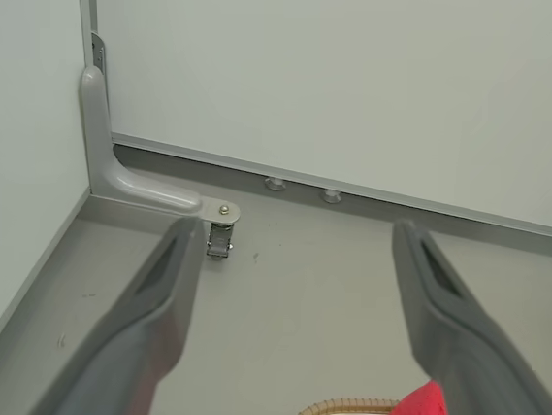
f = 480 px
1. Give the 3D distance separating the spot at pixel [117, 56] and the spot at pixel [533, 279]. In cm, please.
Roughly 75.4 cm.
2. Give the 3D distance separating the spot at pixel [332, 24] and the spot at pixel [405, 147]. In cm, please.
Roughly 21.7 cm.
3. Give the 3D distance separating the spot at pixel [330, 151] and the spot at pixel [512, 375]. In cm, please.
Roughly 67.1 cm.
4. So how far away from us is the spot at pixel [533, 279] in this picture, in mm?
Somewhere near 800 mm.
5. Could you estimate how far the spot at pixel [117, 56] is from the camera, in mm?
Maybe 658 mm.
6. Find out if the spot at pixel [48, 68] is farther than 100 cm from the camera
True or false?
False.
